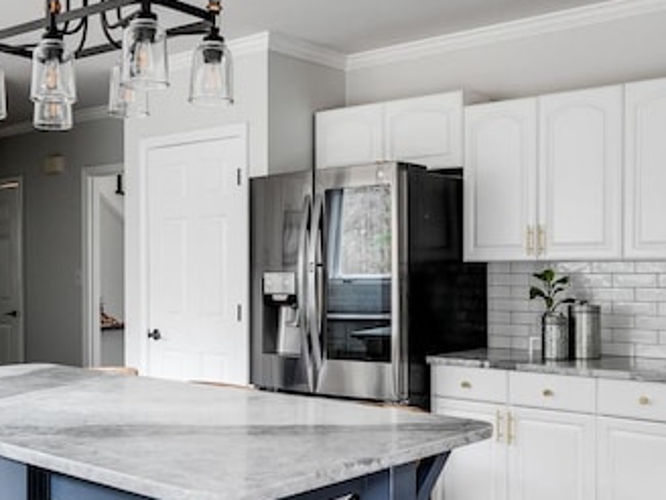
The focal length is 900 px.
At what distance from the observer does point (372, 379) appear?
164 inches

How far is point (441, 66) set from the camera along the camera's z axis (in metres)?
4.88

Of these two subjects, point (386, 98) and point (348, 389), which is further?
point (386, 98)

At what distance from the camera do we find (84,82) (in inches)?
231

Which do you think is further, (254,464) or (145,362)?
(145,362)

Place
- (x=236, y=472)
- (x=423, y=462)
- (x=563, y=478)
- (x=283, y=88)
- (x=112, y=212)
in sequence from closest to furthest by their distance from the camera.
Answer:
(x=236, y=472), (x=423, y=462), (x=563, y=478), (x=283, y=88), (x=112, y=212)

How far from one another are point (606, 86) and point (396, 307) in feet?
4.42

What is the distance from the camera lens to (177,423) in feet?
7.17

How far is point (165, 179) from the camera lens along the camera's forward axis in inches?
205

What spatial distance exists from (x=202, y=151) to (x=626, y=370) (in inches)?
99.6

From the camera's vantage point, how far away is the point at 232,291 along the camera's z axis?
4825 millimetres

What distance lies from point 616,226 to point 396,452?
2.39 meters

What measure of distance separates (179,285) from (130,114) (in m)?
2.58

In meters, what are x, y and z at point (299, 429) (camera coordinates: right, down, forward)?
(-0.08, 0.43, 2.14)

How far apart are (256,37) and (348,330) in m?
1.61

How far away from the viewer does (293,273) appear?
4450 millimetres

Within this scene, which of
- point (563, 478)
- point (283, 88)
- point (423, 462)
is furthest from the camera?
point (283, 88)

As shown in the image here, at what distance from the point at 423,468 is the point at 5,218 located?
6036 mm

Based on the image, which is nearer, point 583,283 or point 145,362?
point 583,283

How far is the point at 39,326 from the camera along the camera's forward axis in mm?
7091

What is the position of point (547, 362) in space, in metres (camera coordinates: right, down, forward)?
(0.91, 0.49, 3.99)

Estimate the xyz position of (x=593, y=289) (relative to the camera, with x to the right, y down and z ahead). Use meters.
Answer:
(1.20, 0.19, 4.34)

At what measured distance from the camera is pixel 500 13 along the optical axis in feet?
14.6
